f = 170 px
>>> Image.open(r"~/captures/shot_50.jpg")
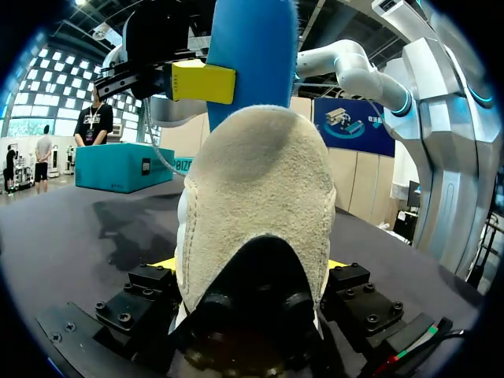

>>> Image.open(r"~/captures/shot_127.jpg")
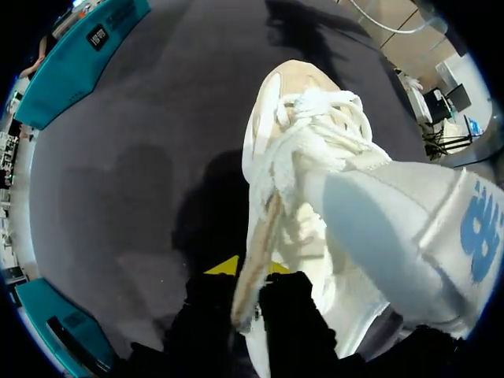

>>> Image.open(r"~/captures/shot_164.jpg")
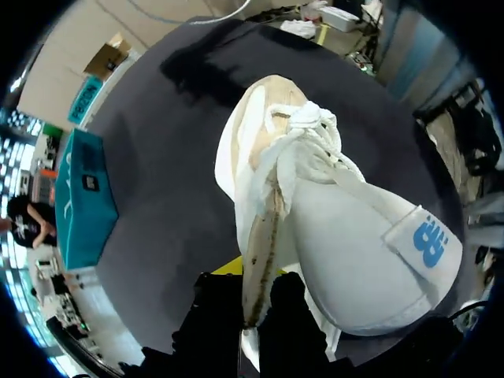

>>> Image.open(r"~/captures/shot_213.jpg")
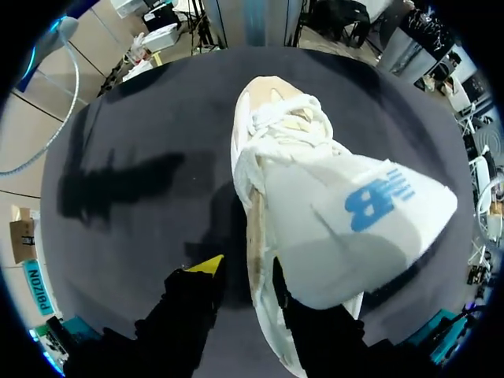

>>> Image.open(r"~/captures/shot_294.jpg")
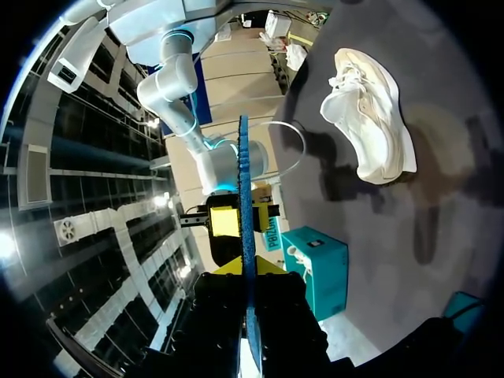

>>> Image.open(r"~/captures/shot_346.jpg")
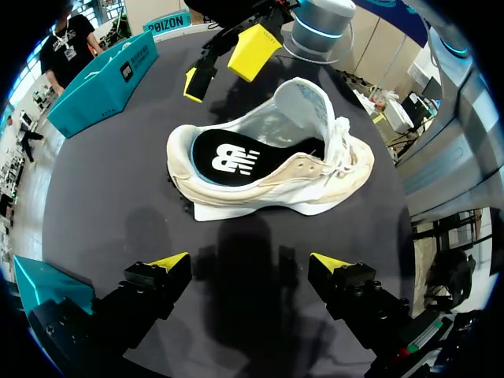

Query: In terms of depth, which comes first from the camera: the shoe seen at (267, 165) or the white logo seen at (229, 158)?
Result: white logo
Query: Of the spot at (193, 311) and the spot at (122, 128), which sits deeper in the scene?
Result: spot at (122, 128)
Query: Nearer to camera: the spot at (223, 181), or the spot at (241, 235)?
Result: spot at (223, 181)
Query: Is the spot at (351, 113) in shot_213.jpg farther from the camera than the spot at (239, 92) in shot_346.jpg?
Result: no
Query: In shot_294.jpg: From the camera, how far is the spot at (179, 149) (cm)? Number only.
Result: 213.0
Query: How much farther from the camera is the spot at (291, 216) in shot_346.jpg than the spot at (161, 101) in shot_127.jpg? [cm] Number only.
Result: 7.0
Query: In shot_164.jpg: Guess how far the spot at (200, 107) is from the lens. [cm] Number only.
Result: 29.4
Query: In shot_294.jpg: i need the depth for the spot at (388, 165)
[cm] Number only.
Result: 18.6
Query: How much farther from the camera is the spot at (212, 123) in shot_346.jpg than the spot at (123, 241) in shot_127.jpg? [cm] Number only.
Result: 13.7
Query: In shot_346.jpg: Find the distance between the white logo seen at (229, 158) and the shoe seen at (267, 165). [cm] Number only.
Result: 4.9
